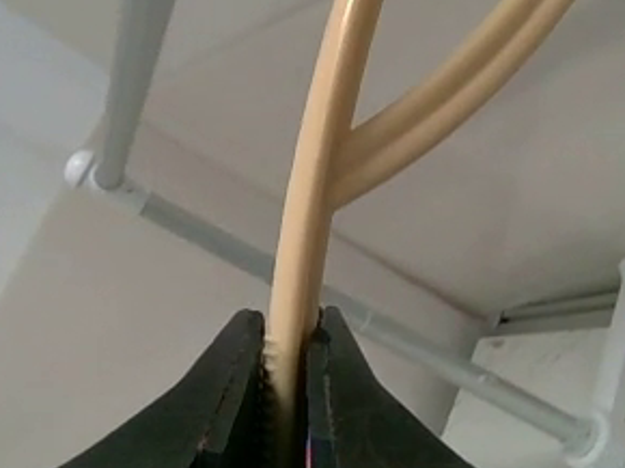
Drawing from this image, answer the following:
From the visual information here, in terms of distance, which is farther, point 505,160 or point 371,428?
point 505,160

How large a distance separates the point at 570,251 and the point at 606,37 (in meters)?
0.351

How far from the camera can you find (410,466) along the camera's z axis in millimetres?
79

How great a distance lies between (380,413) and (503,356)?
3.100 feet

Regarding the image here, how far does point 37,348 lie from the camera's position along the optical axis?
93.3 cm

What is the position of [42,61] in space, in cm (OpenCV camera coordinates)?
(-30.1, -19.2, 94.5)

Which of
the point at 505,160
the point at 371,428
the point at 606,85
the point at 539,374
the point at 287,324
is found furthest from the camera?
the point at 539,374

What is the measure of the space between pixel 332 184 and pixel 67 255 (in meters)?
0.877

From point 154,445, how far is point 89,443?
91.4 centimetres

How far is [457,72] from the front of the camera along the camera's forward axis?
0.115 meters

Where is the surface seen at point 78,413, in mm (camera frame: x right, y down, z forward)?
(-257, 197, 944)

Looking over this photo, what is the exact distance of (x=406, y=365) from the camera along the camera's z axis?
1.092 metres

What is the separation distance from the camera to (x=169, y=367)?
984mm

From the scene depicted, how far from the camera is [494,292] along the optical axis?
102.9 cm

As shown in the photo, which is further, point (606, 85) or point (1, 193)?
point (1, 193)

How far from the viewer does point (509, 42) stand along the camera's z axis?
0.112 m

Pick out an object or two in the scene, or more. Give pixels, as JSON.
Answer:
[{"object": "hanger", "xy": [337, 124]}]

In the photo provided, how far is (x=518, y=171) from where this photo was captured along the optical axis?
0.731 metres
